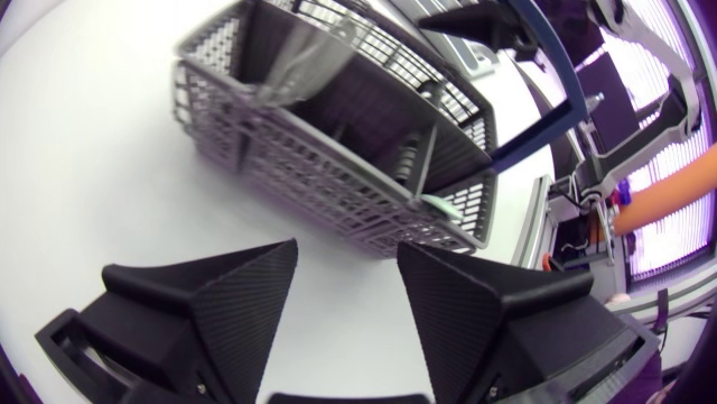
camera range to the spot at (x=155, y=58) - 20.0 cm
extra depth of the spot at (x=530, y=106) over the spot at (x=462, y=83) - 42.1 cm
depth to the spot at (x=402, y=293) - 23.8 cm
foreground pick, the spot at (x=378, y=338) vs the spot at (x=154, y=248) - the spot at (x=154, y=248)
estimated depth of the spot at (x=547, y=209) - 37.2 cm
